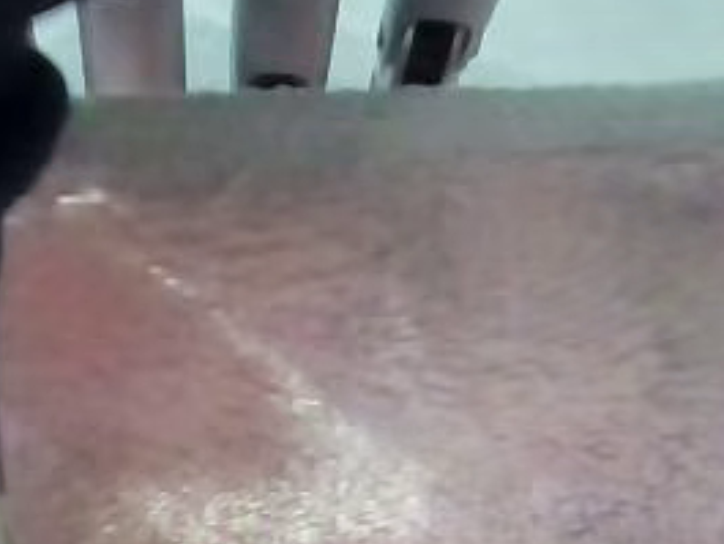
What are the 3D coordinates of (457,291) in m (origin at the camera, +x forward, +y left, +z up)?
(0.142, -0.015, -0.003)

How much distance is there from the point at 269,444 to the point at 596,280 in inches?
2.54

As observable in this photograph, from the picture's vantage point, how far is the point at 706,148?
0.172m

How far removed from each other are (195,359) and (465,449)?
46 millimetres

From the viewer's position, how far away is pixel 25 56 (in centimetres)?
5.9

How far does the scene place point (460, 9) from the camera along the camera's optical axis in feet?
0.425

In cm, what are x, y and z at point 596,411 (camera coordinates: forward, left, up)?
(14.4, -3.7, -2.3)

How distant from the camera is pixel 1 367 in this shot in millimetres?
110

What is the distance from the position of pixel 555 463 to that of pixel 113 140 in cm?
8.6

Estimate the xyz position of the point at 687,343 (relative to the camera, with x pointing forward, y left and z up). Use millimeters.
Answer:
(155, -53, -13)

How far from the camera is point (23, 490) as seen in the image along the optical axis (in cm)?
10.8

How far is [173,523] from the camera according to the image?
112mm

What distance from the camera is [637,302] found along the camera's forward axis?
6.02 inches

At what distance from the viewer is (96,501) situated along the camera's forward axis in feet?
0.364

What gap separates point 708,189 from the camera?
172 mm

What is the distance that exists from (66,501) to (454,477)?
0.198 feet
